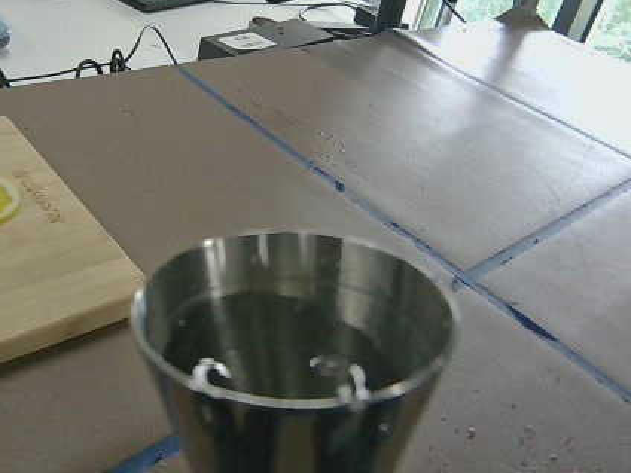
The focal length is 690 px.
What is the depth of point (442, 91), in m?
0.880
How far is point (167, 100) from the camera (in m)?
0.708
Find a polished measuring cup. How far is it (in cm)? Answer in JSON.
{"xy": [293, 356], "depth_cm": 16.9}
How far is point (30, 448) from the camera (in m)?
0.344
